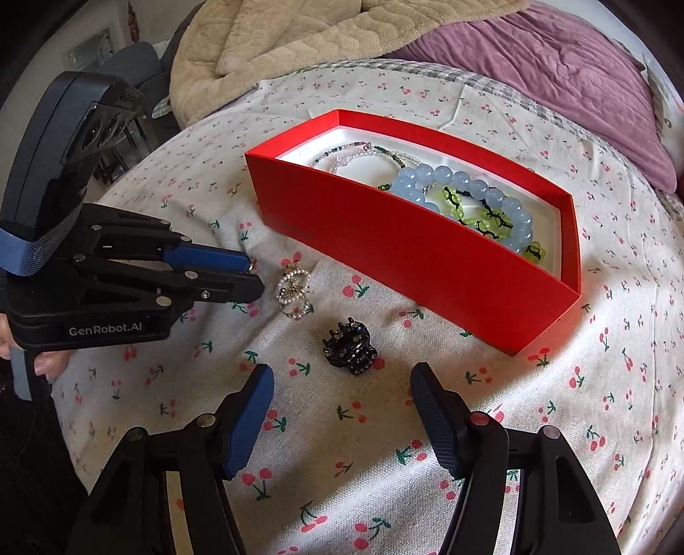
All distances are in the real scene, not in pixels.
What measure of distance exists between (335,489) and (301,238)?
13.9 cm

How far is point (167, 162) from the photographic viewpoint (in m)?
0.292

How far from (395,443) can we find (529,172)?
16.6 cm

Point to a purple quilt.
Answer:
(555, 72)

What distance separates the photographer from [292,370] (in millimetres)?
124

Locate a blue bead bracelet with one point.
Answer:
[470, 192]

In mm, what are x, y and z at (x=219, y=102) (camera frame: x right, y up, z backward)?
(-281, 454, -426)

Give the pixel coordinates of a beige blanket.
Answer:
(299, 38)

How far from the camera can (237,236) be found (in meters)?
0.165

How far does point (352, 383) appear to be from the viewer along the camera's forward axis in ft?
0.397

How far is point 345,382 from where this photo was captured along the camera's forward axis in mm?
121

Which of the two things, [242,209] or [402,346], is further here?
[242,209]

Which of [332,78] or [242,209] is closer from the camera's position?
[242,209]

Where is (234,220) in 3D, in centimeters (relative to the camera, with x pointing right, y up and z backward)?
(-7.6, 5.6, -16.9)

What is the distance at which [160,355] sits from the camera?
0.127m

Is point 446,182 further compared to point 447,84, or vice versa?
point 447,84

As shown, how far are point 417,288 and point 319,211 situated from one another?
0.063 meters

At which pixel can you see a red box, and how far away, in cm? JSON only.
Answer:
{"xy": [427, 252], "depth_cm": 10.6}

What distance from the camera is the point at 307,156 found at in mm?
157

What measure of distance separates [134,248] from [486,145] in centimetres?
32.6

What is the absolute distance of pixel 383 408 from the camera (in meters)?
0.113
